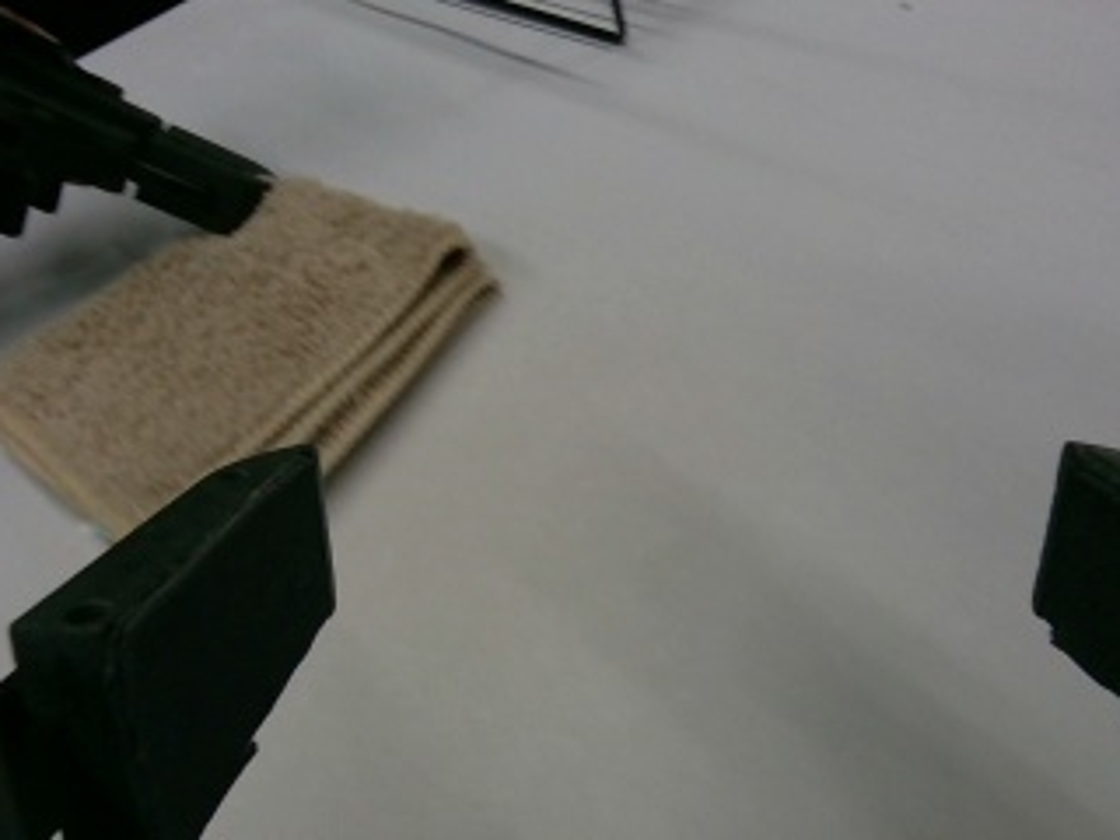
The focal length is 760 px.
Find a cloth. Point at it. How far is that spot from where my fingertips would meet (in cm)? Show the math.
Where the fingertips would meet: pixel (671, 464), depth ~ 11.2 cm
Cloth: pixel (250, 348), depth ~ 22.2 cm
Forward = object depth - fingertip depth = 22.2 - 11.2 = 11.0 cm
Right of the fingertips ~ -11.4 cm
Down from the fingertips ~ -2.7 cm
Total distance = sqrt(forward**2 + right**2 + down**2) = sqrt(11.0**2 + (-11.4)**2 + (-2.7)**2) = 16.1 cm
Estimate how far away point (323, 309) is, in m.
0.224
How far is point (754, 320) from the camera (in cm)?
20.5
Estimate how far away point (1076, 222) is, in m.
0.200
